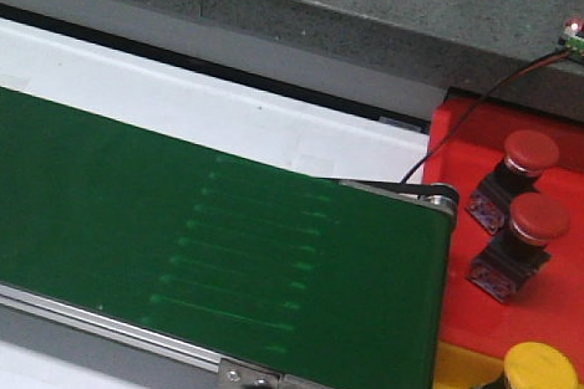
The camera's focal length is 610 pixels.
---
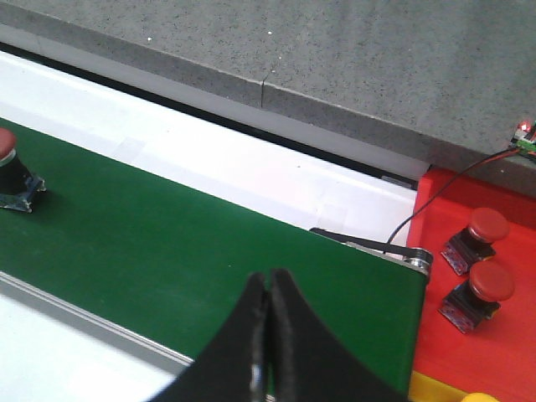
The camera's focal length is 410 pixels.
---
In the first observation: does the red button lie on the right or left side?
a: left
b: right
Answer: b
